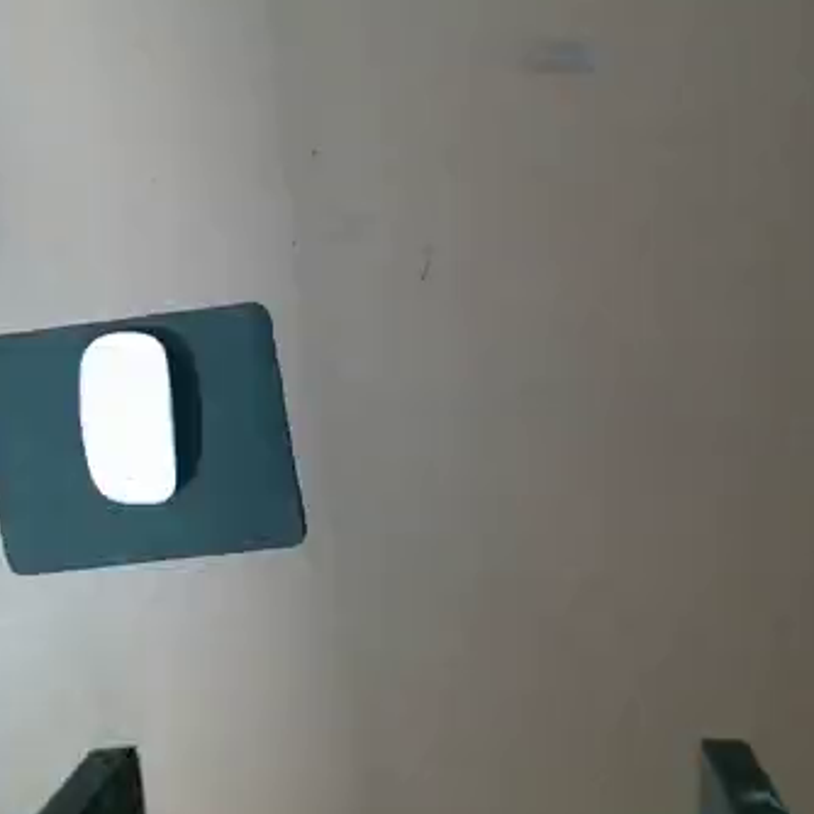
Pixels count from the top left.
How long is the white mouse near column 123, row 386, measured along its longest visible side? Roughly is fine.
11 cm
